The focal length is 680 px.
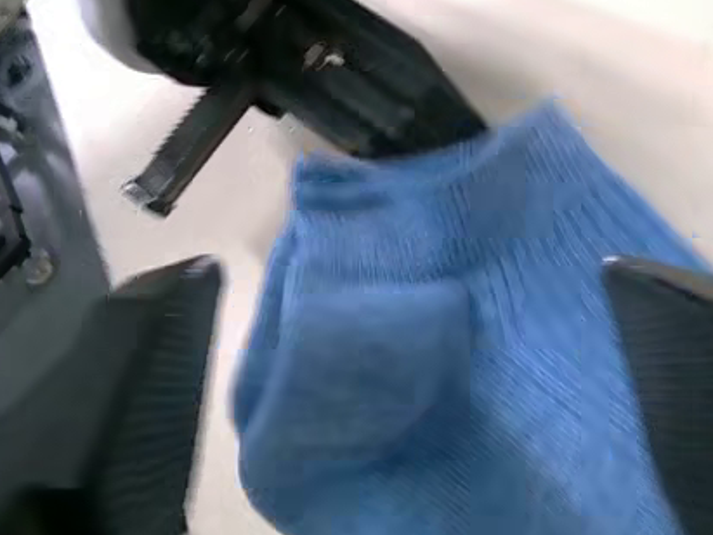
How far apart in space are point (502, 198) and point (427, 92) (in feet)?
0.105

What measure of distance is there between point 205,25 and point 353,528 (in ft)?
0.403

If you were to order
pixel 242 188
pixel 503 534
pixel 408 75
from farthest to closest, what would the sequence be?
pixel 242 188 → pixel 408 75 → pixel 503 534

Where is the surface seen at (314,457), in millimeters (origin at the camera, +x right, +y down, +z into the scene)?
(-9, 39, 142)

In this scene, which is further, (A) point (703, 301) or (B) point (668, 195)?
(B) point (668, 195)

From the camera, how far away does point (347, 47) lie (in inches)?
6.77

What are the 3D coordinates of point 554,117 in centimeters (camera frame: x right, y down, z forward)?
(4.5, -3.4, 15.1)

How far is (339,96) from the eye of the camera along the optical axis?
6.72 inches

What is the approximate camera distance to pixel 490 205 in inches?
5.95

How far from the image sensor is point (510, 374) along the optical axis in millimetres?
144

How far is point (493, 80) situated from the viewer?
19.8 centimetres

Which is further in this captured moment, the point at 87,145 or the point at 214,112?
the point at 87,145

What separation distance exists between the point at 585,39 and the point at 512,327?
0.308 ft

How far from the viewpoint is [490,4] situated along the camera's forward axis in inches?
8.47

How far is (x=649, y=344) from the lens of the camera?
0.091m

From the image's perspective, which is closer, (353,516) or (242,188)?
(353,516)

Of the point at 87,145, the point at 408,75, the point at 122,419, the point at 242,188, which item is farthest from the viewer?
the point at 87,145

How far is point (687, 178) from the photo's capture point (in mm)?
155

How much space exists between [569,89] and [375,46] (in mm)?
56

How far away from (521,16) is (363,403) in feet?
0.436

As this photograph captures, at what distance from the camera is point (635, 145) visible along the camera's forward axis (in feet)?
0.541

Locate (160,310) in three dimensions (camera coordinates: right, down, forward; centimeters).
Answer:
(-2.3, 0.5, 8.1)
